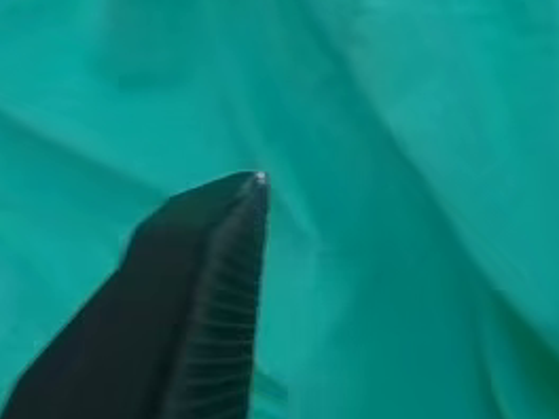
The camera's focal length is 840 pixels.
Tell me the distance between the point at (x=134, y=295) and the point at (x=202, y=324). Measure in millimetres. Tell me briefly.
Taking depth into account, the point at (x=134, y=295) and the point at (x=202, y=324) are 7 mm apart.

What is the depth value of the point at (x=15, y=257), in millimetres? Tell me briefly.
In camera coordinates, the point at (x=15, y=257) has a depth of 293 mm.

What's the z-distance of the point at (x=145, y=280) from the camera, in millimetres? Tell me briefly.
The point at (x=145, y=280) sits 78 mm from the camera.

